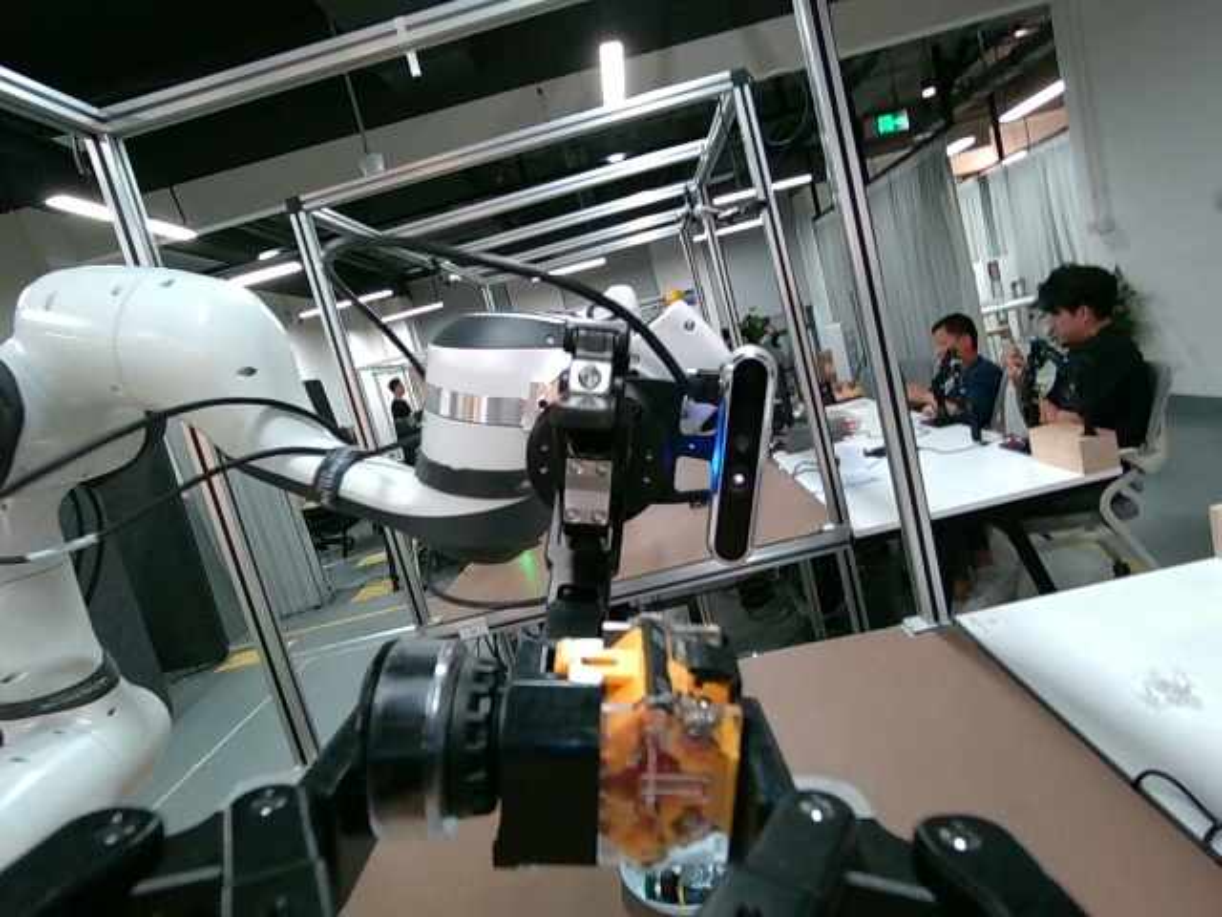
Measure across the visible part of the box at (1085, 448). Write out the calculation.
True span ~ 23.7 cm
Edge pixels: (1032, 448), (1117, 448)
Apparent span = 1117 - 1032 = 85 px
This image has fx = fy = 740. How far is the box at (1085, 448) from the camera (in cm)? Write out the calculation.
Distance from the camera = focal length * true span / apparent span = 740 * 23.7 / 85 = 206.3 cm
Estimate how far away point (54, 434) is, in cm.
51.1
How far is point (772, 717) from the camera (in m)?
1.120
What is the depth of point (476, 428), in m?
0.406
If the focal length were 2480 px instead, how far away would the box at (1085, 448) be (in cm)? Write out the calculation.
Distance from the camera = focal length * true span / apparent span = 2480 * 23.7 / 85 = 691.5 cm
